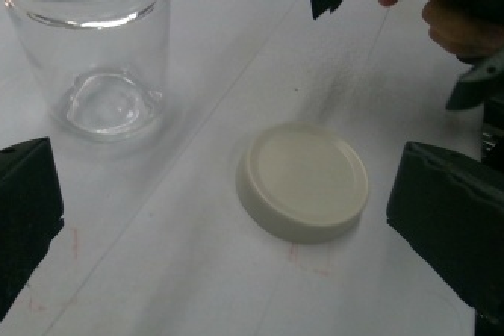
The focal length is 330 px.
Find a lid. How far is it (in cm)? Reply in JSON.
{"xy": [306, 180], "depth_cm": 20.4}
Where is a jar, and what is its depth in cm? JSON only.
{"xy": [99, 68], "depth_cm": 18.5}
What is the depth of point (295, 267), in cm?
19.3
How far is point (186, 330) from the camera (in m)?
0.17
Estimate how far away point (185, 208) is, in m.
0.21
